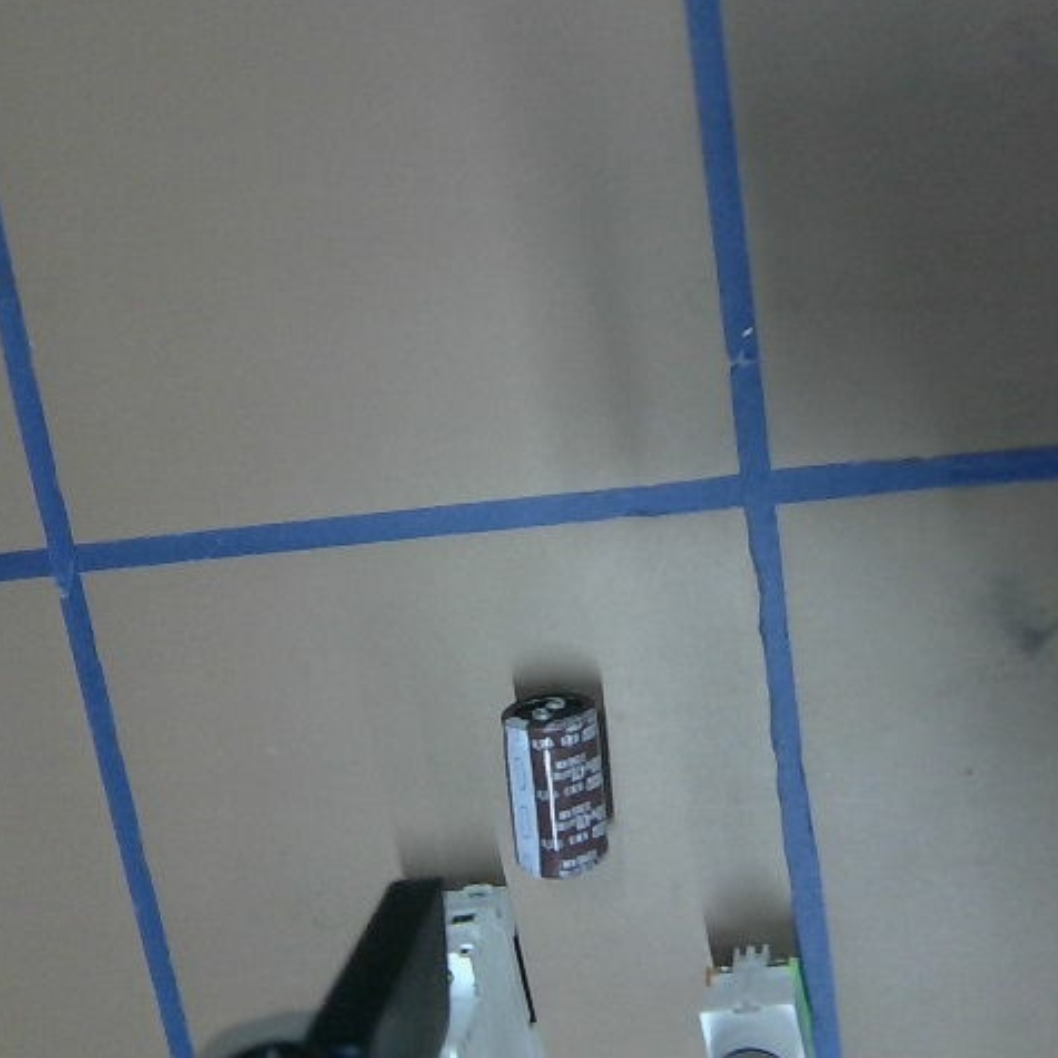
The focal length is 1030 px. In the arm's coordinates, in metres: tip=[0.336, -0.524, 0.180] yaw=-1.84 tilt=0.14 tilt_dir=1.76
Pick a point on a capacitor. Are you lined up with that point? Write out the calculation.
Capacitor: at (557, 782)
Going straight down, the gripper lands at: (781, 616)
Offset right in the picture ≈ -0.066 m
Offset up in the picture ≈ -0.045 m
Picture right, in the arm's axes = (cos(yaw), sin(yaw)) = (cos(-1.84), sin(-1.84)) = (-0.266, -0.964)
Picture up, in the arm's axes = (-sin(yaw), cos(yaw)) = (0.964, -0.266)
Move = offset right · picture right + offset up · picture up = -0.066 · (-0.266, -0.964) + (-0.045) · (0.964, -0.266) = (-0.026, 0.076) m
Goal = tip + move = (0.336, -0.524) + (-0.026, 0.076) = (0.310, -0.448) m
Distance to move = √((-0.026)² + 0.076²) = 0.080 m
Lined up (within 0.02 m)? 0.080 ≥ 0.02, so no
